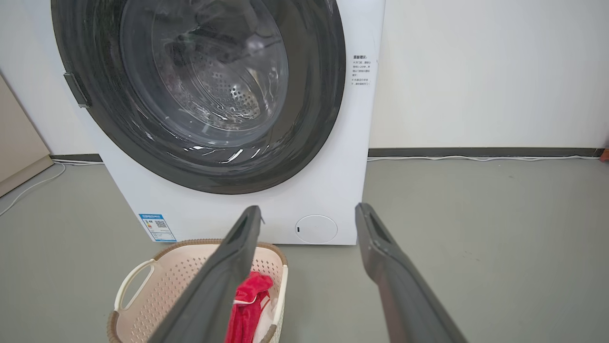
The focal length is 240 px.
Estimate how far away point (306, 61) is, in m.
0.405
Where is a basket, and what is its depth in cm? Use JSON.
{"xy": [176, 263], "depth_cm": 54.9}
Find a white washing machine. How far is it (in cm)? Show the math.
Location: (222, 85)
Edges: (83, 122), (370, 122)
Span in pixels = 370 - 83 = 287 px
Actual span ≈ 61.4 cm
Distance from the camera = focal length · actual span / span in pixels = 240 · 61.4 / 287 = 51.3 cm
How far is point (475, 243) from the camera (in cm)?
68.0
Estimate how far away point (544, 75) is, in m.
0.871
